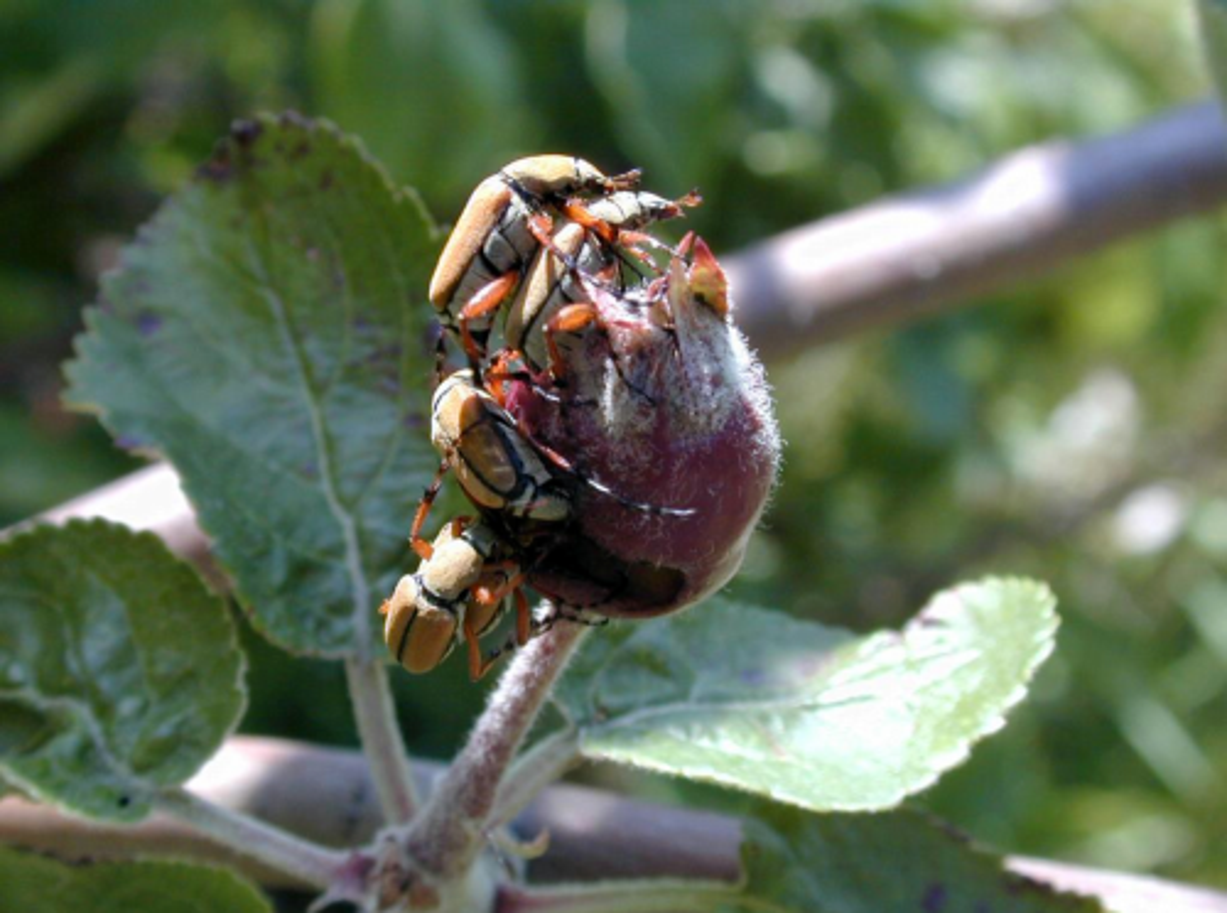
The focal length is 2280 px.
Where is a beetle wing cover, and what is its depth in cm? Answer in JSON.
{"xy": [467, 239], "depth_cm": 12.7}
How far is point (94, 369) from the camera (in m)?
0.162
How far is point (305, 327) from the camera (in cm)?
16.2
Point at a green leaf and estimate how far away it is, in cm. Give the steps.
Position in the image: (280, 371)
Opposite edges: (246, 126), (315, 651)
Span in pixels = √((315 − 246)² + (651 − 126)²) = 530 px
Real span ≈ 3.8 cm
Distance = focal length × real span ÷ span in pixels = 2280 × 3.8 ÷ 530 = 16.3 cm
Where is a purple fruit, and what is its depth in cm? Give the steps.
Position in the image: (653, 443)
Opposite edges: (639, 614), (688, 236)
Span in pixels = √((688 − 639)² + (614 − 236)²) = 381 px
Real span ≈ 2.0 cm
Distance = focal length × real span ÷ span in pixels = 2280 × 2.0 ÷ 381 = 12.0 cm
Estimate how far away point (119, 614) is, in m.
0.151
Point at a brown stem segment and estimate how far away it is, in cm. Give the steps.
Position in the image: (489, 757)
Opposite edges: (425, 870), (563, 624)
Span in pixels = √((563 − 425)² + (870 − 624)²) = 282 px
Real span ≈ 1.7 cm
Distance = focal length × real span ÷ span in pixels = 2280 × 1.7 ÷ 282 = 13.7 cm
